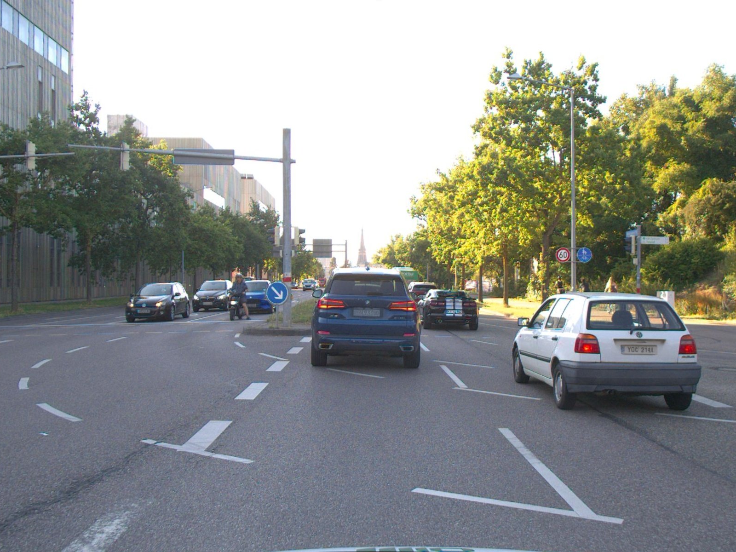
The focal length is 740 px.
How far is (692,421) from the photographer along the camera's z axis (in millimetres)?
8434

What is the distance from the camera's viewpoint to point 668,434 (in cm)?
764

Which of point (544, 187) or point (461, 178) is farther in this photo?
point (461, 178)

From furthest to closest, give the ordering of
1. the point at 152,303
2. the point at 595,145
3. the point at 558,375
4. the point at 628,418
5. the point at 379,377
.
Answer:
the point at 595,145
the point at 152,303
the point at 379,377
the point at 558,375
the point at 628,418

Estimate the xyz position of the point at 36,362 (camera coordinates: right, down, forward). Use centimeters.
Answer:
(-645, 161, 1453)

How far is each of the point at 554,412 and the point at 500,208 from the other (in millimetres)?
27607

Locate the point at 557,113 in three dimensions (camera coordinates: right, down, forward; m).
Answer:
(8.42, -6.88, 32.85)

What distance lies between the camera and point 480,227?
4446cm

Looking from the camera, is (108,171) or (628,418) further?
(108,171)

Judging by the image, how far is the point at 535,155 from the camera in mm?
37259

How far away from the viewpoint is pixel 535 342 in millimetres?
10621

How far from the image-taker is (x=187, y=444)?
7100 millimetres

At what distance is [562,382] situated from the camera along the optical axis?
933cm

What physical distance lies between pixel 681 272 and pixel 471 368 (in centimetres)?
3015

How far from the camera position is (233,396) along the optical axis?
9804 mm

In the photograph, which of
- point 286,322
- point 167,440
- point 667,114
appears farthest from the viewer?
point 667,114

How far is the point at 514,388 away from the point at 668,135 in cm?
4078

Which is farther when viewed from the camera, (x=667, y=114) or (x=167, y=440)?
(x=667, y=114)

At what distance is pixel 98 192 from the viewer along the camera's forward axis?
1761 inches

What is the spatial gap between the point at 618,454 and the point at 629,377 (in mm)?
1734

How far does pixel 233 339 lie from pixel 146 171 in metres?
38.7

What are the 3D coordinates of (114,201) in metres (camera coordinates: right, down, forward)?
(-18.21, -5.07, 53.50)

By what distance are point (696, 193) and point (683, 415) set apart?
38546 millimetres
